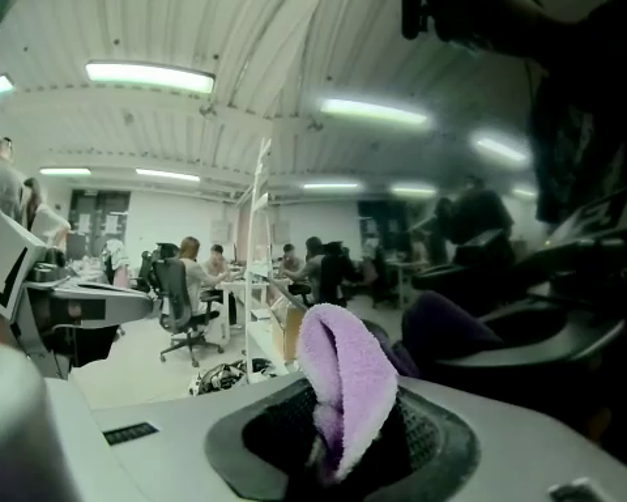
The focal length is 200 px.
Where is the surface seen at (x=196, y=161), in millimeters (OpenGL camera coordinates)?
(-2495, 1902, -3820)

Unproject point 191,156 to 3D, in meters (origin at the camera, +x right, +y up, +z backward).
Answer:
(-2.500, 1.929, -3.611)

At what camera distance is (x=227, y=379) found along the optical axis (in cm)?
143.8

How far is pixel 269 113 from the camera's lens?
2.44 m

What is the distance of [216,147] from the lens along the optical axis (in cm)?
335.3

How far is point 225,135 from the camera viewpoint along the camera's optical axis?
301.6 cm

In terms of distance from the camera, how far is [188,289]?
2.08 metres

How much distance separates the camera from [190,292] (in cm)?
207.6

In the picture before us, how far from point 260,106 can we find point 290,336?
2.81 meters

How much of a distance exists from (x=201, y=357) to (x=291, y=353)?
1841 mm

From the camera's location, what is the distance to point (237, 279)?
3085 millimetres

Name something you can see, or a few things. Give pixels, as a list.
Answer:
- cloth (348, 383)

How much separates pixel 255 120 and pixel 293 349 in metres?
2.88

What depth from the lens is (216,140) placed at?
3.15 metres
